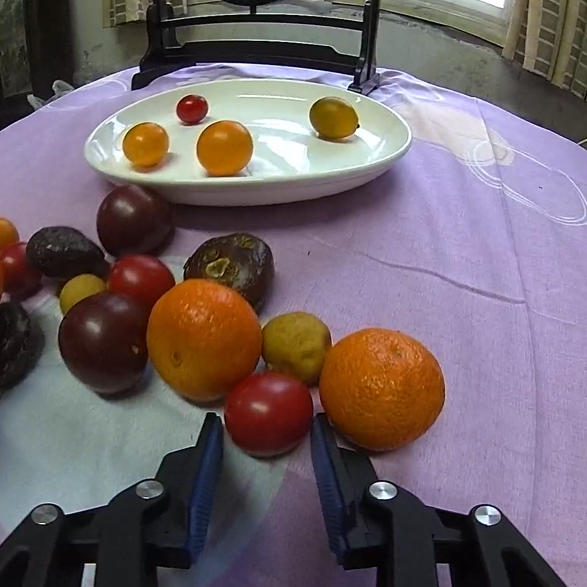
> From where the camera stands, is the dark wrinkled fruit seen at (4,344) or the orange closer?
orange
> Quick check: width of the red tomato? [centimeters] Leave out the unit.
2.9
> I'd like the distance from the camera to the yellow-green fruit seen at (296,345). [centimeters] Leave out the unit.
12.6
